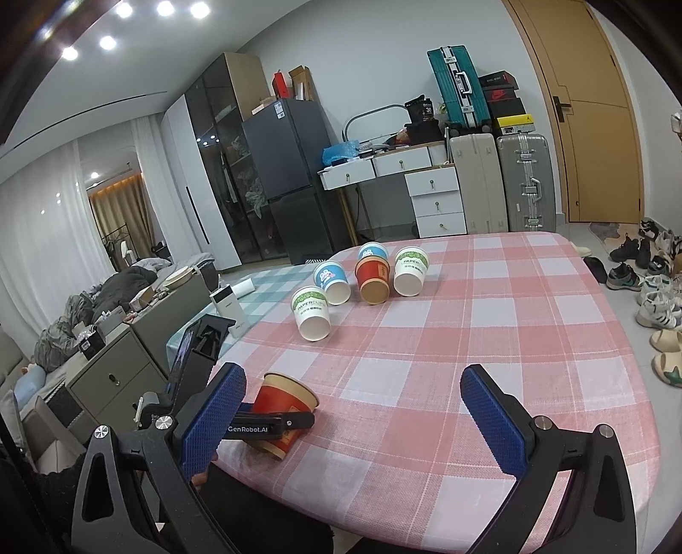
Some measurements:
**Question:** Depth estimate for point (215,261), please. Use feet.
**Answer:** 11.8 ft.

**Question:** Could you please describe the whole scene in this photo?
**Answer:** A table with a checked cloth stands in a home interior, with several paper cups on it and black gripper jaws with blue pads in the foreground. Behind it are a dark refrigerator, a white desk with drawers, stacked suitcases and a wooden door. Shoes are lined up on the floor to the right, and a cluttered cabinet and sheer curtains are on the left.

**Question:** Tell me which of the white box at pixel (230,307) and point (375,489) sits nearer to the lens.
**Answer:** Point (375,489).

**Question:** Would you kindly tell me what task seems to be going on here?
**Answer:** Paper cups seem to be being picked up or arranged with grippers.

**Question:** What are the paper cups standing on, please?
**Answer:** A table with a pink and white checked tablecloth

